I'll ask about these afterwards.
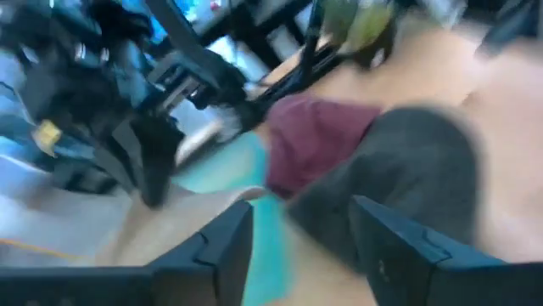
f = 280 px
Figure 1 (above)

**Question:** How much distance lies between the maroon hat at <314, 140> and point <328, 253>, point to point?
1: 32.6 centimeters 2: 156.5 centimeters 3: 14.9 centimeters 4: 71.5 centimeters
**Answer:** 3

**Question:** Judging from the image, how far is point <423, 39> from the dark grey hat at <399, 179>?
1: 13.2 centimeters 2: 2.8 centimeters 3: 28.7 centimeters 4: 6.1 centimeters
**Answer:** 3

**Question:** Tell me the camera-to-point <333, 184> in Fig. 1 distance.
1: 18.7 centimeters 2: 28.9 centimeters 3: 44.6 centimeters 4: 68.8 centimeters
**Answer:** 2

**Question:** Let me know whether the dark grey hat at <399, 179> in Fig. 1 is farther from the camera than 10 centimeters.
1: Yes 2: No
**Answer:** 1

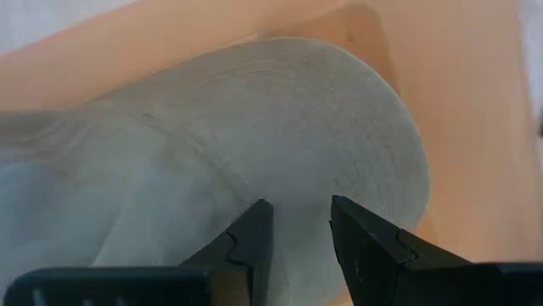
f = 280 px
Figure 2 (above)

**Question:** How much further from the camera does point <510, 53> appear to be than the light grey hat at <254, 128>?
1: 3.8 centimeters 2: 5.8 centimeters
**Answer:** 1

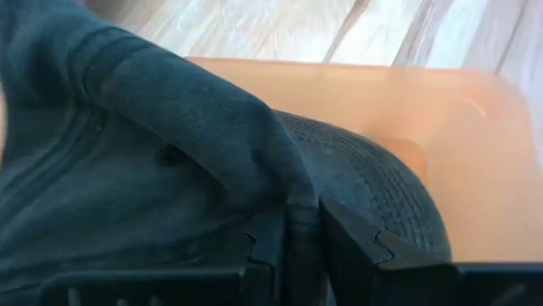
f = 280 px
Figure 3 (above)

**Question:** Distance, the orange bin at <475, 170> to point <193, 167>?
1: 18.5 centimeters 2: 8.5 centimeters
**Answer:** 1

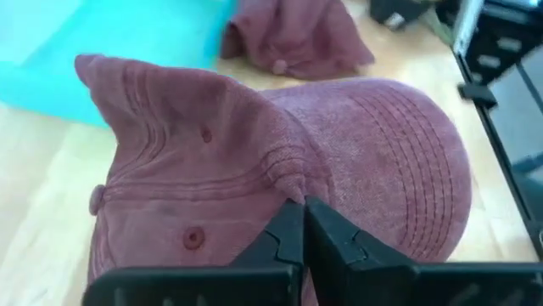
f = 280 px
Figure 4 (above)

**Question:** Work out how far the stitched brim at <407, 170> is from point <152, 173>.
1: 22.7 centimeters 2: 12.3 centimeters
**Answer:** 2

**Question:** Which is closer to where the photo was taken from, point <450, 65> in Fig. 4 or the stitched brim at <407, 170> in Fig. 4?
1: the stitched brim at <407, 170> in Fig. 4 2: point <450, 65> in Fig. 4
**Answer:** 1

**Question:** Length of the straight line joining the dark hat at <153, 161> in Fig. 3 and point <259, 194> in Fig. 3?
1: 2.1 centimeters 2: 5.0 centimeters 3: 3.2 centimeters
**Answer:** 2

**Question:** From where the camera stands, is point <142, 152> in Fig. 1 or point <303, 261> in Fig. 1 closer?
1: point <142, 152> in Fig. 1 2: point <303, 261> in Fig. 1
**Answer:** 1

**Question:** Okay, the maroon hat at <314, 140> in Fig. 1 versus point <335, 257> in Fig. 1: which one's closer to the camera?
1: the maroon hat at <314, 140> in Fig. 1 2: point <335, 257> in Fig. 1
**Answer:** 2

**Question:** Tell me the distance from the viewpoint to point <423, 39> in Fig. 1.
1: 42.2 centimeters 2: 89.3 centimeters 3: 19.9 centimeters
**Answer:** 1

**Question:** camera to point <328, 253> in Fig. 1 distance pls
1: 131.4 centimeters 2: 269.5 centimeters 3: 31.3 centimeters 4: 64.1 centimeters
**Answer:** 3

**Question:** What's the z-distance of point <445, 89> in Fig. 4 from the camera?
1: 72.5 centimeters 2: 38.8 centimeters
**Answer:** 2

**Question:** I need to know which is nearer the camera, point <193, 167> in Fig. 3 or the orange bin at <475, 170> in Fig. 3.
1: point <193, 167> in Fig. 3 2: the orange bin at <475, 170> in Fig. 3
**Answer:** 1

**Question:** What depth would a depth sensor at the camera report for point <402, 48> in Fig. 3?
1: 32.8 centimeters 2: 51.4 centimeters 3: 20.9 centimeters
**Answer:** 3

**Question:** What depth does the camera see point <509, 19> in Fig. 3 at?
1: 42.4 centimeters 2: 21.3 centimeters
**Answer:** 2

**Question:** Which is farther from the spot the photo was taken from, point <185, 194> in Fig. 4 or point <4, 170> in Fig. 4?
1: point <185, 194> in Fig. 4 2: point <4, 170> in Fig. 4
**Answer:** 2

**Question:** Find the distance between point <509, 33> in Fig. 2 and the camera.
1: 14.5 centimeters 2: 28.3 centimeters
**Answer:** 1

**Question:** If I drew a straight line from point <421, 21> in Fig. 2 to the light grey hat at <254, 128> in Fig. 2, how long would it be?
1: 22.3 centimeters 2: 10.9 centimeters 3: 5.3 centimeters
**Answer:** 2

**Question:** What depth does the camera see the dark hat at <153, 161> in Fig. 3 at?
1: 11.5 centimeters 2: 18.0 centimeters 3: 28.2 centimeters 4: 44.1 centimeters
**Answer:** 1

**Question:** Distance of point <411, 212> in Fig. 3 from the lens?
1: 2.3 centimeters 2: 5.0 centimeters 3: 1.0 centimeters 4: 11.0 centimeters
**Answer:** 4

